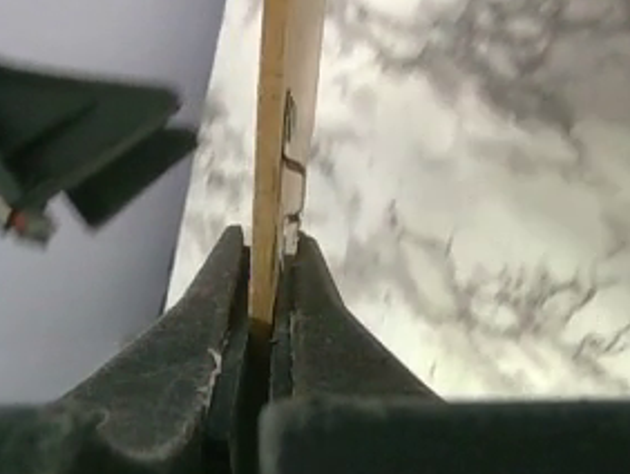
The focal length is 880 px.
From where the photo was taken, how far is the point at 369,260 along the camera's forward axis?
535mm

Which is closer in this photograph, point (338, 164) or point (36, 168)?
point (36, 168)

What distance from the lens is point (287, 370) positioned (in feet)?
0.297

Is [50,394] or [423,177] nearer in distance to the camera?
[423,177]

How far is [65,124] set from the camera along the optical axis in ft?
1.234

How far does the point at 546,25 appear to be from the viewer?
1.401 feet

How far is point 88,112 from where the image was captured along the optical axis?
0.378 m

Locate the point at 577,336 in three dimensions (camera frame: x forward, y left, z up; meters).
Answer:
(0.411, -0.121, -0.045)

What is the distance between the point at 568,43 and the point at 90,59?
42.0cm

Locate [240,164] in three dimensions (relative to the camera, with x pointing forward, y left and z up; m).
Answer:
(0.659, 0.056, 0.055)

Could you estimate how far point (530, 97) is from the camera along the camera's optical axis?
0.435m

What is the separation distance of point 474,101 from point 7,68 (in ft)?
0.778

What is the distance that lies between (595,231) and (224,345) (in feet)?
1.105

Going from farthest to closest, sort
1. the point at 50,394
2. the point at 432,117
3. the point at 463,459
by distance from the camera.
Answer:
1. the point at 50,394
2. the point at 432,117
3. the point at 463,459

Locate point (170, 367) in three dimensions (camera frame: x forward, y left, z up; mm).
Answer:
(90, 14, -13)

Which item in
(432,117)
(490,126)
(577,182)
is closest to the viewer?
(577,182)

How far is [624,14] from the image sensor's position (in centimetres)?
39.1

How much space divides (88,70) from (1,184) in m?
0.365

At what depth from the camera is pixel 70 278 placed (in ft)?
2.504

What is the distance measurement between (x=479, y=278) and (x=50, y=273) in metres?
0.425

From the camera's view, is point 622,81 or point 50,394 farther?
point 50,394

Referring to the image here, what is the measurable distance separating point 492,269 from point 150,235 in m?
0.407

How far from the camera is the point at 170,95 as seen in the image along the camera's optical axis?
0.383 metres
